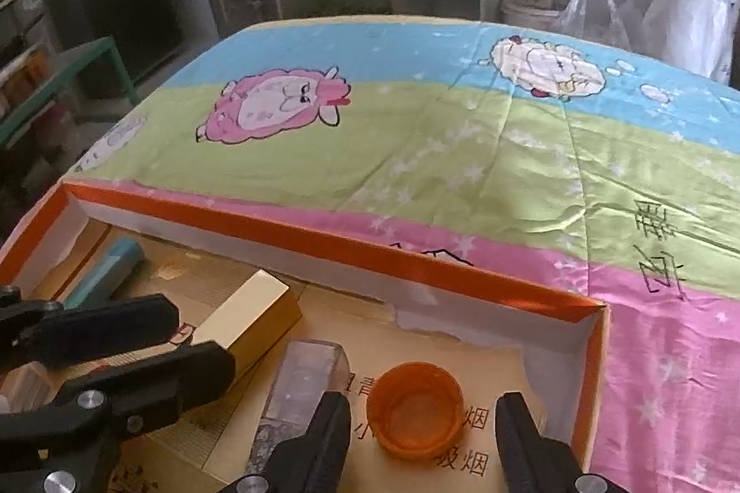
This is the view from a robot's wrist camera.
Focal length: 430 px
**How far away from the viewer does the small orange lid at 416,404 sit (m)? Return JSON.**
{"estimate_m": 0.136}

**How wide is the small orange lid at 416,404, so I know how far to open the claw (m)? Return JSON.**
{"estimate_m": 0.030}

